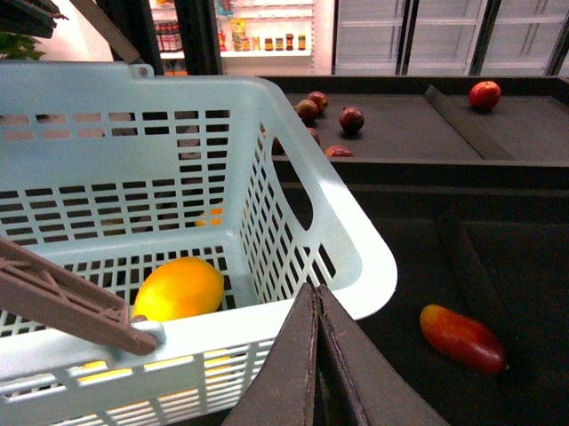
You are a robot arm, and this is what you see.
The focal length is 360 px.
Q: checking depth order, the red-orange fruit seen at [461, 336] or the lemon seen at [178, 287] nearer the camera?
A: the lemon
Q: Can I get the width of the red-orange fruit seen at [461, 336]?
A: 2.5 in
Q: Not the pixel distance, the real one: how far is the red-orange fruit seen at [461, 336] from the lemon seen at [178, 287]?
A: 15.7 in
